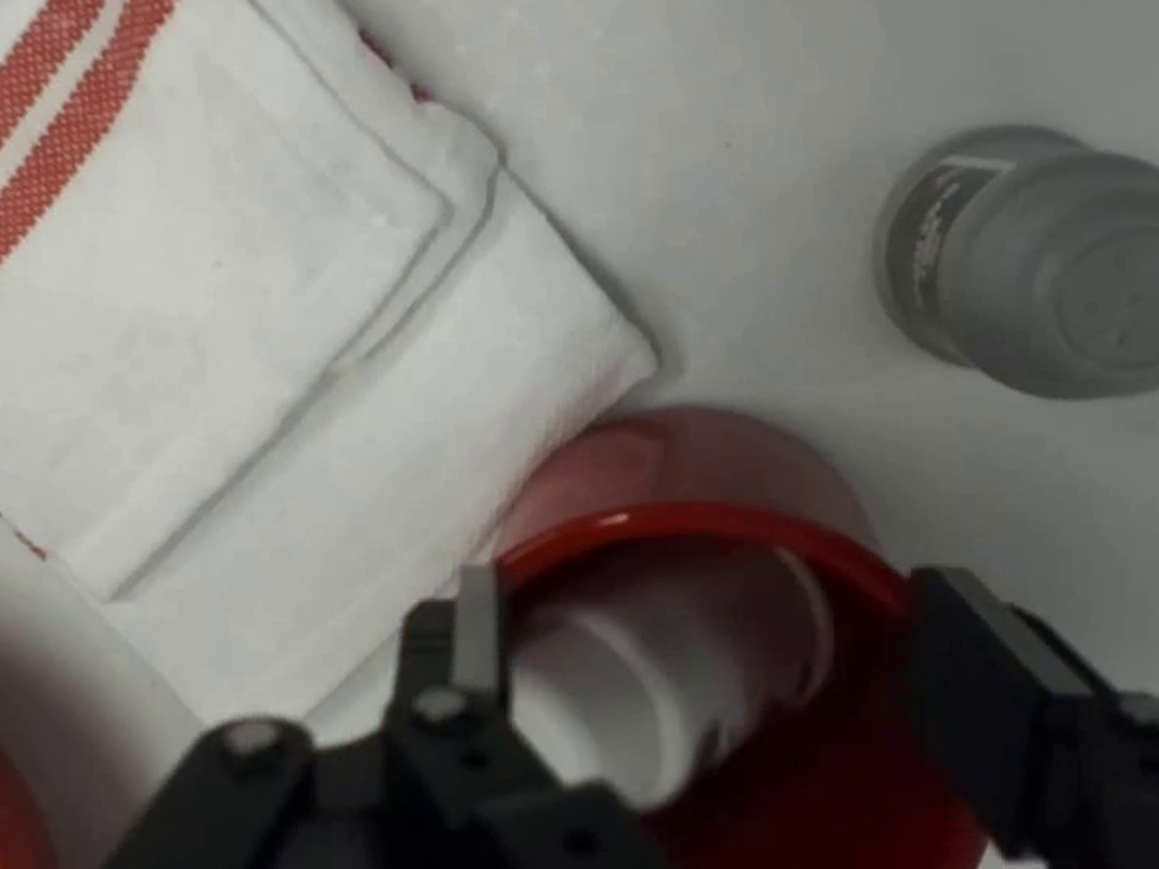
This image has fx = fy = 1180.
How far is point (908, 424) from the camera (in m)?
0.241
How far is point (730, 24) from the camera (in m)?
0.222
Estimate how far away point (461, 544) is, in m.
0.258
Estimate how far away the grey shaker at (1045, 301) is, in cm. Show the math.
Real size ~ 3.6 cm
Endpoints: (1016, 390), (1095, 149)
Size in the image = sqrt((1095 - 1016)**2 + (390 - 149)**2) = 254 px
Depth = focal length * real size / size in the image = 1180 * 3.6 / 254 = 16.7 cm
